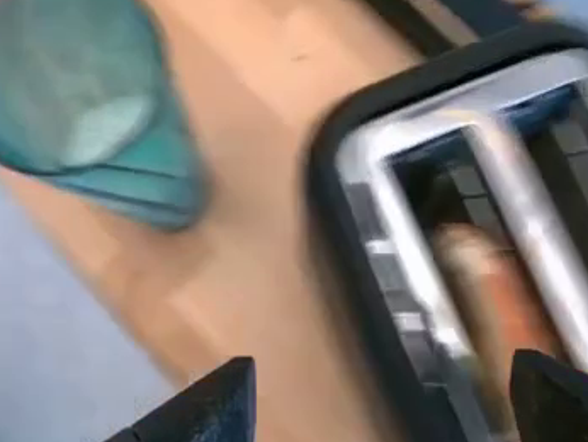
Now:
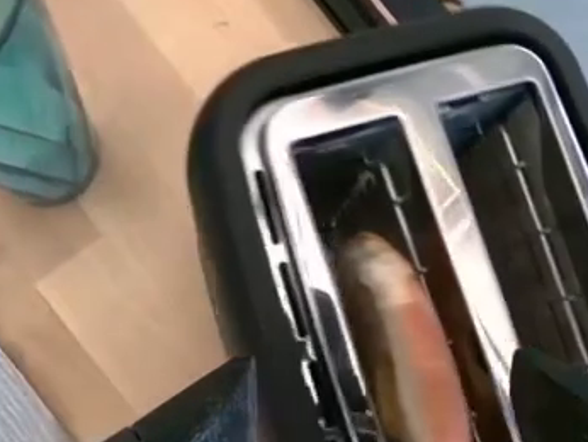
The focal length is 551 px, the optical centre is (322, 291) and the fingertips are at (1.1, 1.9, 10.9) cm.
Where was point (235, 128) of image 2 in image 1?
[331, 151]
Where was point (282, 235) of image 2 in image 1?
[382, 233]
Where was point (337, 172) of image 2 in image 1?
[421, 177]
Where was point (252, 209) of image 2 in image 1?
[351, 215]
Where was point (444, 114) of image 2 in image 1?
[511, 116]
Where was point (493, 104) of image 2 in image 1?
[552, 102]
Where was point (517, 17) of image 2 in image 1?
[563, 27]
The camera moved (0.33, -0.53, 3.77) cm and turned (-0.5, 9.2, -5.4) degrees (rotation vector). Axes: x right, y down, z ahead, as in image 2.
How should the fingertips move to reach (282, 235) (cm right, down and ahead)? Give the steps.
Same point in image 1: (382, 233)
Lens distortion: small
Without the rotation = (382, 233) rotated by (0.5, -9.2, 5.4) degrees = (299, 230)
Disparity in x = 299 - 282 = 17 px
Pixels from centre = 299 - 322 = -23 px
Depth = (focal length · move right - pixels from centre · move ahead) / disparity = (551 · 0.33 - (-23) · 3.77) / 17 = (181.83 - (-86.71)) / 17 = 268.54 / 17 = 15.8 cm
Right of the camera = (x - centre x) · depth / focal length = (282 - 322) · 15.8 / 551 = -1.1 cm
Down from the camera = (y - centre y) · depth / focal length = (235 - 291) · 15.8 / 551 = -1.6 cm
Offset = (right, down, depth) - fingertips = (-1.1, -1.6, 15.8) - (1.1, 1.9, 10.9) = (-2.2, -3.5, 4.9) cm
Between the fingers? no
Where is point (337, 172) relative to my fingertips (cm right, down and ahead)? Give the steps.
Same point in image 1: (421, 177)
Lens distortion: small
Without the rotation = (421, 177) rotated by (0.5, -9.2, 5.4) degrees = (342, 180)
Disparity in y = 180 - 172 = 8 px, too small to triangulate
Estimated depth ≈ 16.1 cm
Right of the camera = (x - centre x) · depth / focal length = (337 - 322) · 16.1 / 551 = 0.4 cm
Down from the camera = (y - centre y) · depth / focal length = (172 - 291) · 16.1 / 551 = -3.5 cm
Offset = (right, down, depth) - fingertips = (0.4, -3.5, 16.1) - (1.1, 1.9, 10.9) = (-0.7, -5.4, 5.2) cm
Between the fingers? no
